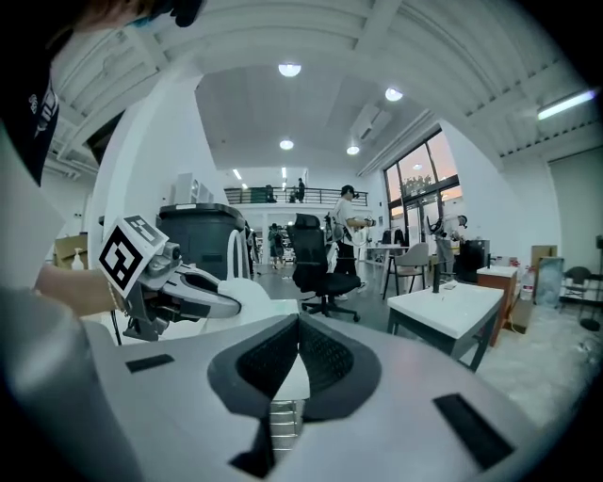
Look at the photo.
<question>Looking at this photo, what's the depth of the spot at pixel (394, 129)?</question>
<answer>I'd say 3847 mm.</answer>
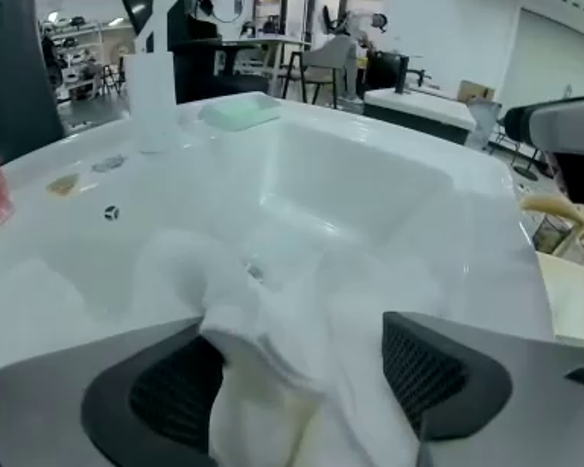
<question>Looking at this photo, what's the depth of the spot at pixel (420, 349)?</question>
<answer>I'd say 65 mm.</answer>
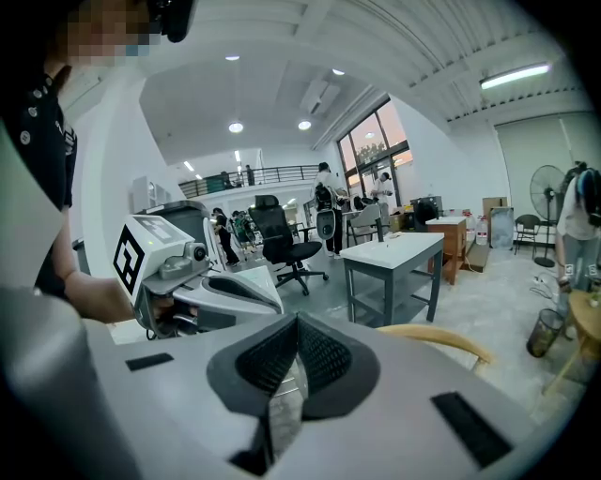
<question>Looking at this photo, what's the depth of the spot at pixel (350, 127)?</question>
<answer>I'd say 4843 mm.</answer>
